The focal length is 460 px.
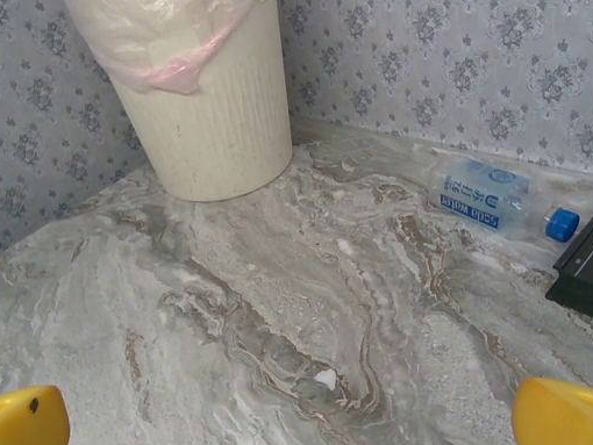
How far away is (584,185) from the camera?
0.565 m

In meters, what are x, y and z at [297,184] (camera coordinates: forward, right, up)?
(0.671, 0.000, 0.056)

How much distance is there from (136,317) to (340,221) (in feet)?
0.891

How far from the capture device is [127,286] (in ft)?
1.800

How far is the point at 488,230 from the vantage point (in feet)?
1.730

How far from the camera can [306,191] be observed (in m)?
0.650

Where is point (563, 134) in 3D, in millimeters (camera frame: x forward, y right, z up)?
(603, 350, 116)

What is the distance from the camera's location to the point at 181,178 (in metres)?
0.649

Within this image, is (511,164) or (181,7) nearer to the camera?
(181,7)

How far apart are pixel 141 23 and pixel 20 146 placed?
1.101 feet

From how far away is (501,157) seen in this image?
65.9 centimetres

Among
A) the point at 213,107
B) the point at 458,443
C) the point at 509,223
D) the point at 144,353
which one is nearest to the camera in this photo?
the point at 458,443

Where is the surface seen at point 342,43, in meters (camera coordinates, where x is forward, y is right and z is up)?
(0.741, 0.074, 0.290)

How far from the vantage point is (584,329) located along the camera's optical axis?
1.333 feet

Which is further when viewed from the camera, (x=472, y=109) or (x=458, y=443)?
(x=472, y=109)

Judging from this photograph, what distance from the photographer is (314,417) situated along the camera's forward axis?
0.379m

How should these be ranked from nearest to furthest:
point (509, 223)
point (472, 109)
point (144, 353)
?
point (144, 353) → point (509, 223) → point (472, 109)

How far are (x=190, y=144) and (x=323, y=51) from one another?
1.031 ft

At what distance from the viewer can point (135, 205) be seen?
0.695 m

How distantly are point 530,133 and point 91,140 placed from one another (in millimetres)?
689

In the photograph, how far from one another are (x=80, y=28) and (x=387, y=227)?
0.445 metres

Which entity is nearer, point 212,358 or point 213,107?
point 212,358

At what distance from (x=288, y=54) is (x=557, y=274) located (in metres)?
0.581
